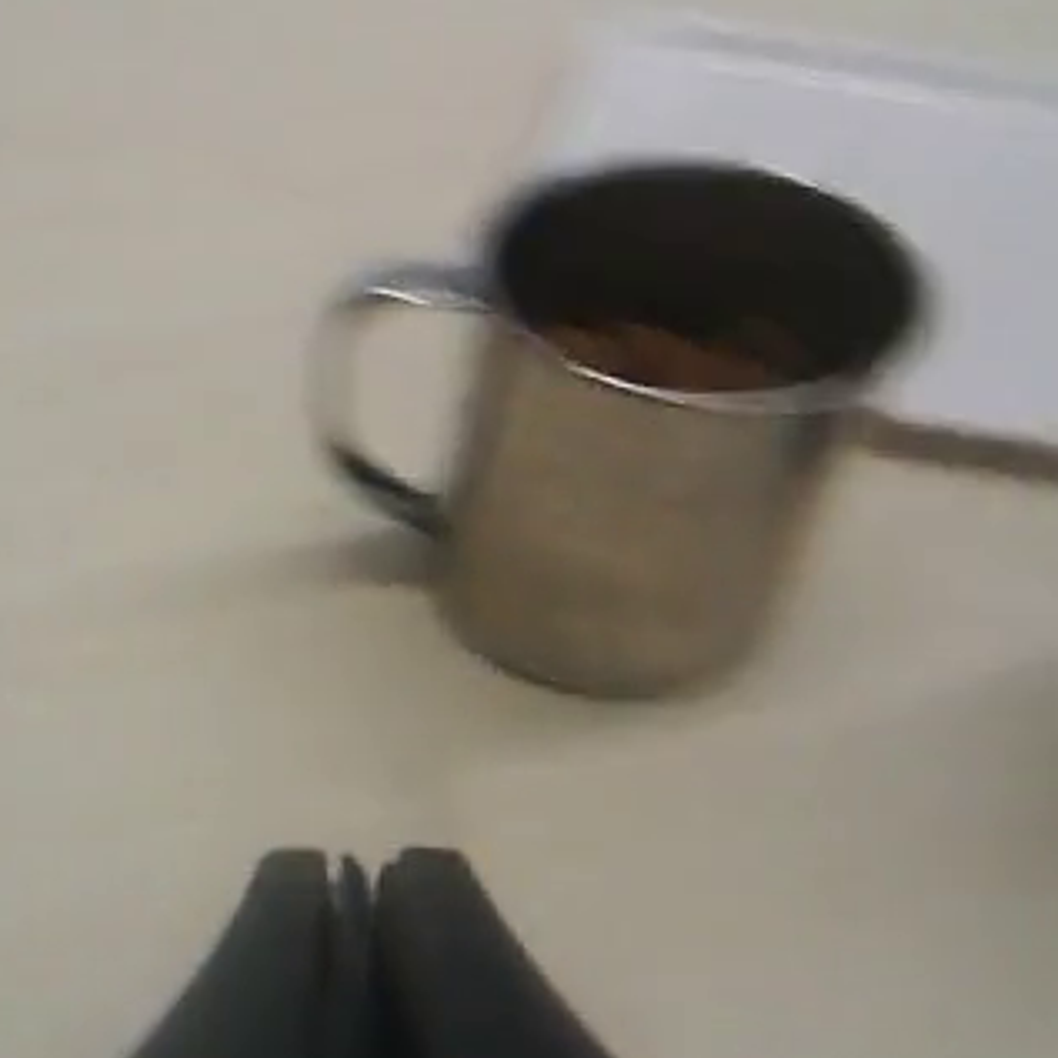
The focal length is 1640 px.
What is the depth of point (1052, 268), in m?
0.42
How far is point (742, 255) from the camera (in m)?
0.30
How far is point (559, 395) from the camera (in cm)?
26.1
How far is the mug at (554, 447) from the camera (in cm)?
29.8
